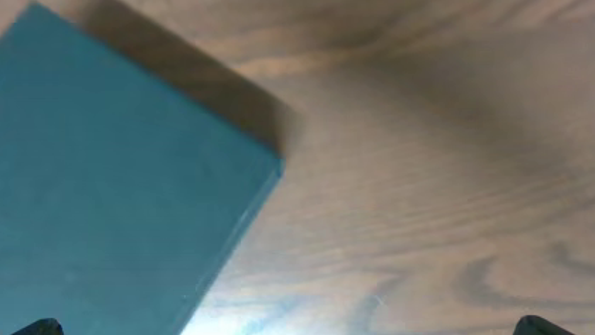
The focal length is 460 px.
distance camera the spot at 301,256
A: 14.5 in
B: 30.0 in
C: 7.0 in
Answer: A
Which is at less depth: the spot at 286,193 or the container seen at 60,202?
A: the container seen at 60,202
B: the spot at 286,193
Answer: A
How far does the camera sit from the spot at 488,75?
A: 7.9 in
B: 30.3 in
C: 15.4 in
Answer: C
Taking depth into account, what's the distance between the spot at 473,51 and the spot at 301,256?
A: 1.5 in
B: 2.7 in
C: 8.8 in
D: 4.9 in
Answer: C
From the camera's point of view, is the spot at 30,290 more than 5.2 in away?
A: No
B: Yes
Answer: B
